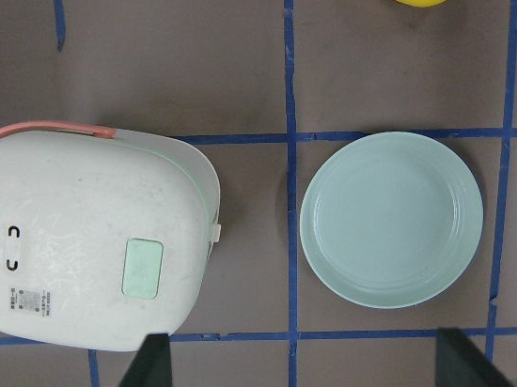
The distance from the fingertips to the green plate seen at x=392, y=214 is 0.353 metres.
